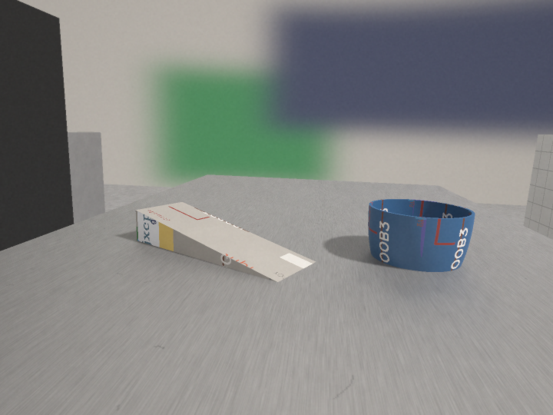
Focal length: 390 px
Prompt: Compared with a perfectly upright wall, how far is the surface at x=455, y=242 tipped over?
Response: 5 degrees

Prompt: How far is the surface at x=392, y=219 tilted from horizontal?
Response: 89 degrees

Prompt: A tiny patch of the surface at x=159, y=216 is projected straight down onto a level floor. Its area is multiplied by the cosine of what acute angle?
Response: 10 degrees

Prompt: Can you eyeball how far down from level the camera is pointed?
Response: 11 degrees

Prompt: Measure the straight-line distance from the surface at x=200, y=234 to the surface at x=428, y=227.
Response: 7.1 inches

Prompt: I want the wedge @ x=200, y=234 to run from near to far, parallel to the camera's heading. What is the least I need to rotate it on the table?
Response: 56 degrees

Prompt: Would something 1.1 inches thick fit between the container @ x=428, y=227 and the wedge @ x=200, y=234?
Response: yes

